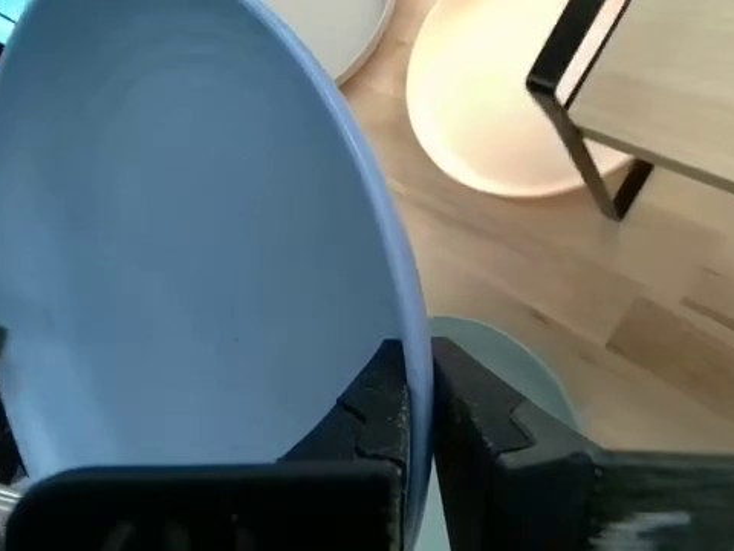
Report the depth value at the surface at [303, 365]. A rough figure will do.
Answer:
14 centimeters
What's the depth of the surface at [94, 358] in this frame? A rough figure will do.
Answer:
19 centimeters
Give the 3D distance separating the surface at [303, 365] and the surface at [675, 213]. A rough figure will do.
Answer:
26 centimeters
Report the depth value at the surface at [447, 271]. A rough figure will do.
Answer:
36 centimeters
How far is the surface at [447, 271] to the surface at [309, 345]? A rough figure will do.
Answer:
24 centimeters
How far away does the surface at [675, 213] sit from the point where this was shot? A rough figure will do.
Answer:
29 centimeters
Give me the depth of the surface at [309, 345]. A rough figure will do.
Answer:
13 centimeters
